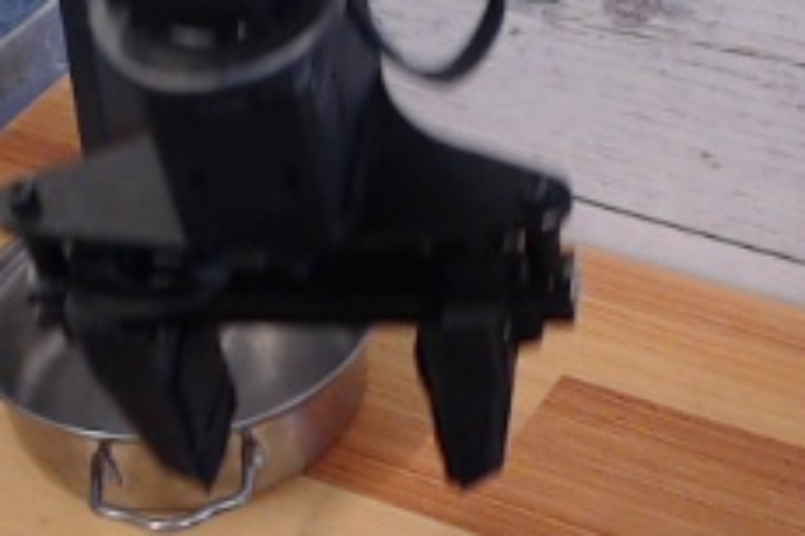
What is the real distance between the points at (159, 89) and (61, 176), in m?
0.058
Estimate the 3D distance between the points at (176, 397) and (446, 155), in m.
0.071
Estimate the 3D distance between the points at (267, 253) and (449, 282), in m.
0.033
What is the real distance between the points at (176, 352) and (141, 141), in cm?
4.0
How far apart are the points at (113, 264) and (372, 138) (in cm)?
5.1
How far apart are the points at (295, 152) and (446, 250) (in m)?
0.045
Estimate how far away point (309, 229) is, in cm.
35.8
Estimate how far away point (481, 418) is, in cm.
39.1
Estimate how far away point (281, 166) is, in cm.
34.7
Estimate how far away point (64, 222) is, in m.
0.371
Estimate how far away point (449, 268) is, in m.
0.371
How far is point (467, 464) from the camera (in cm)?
40.4
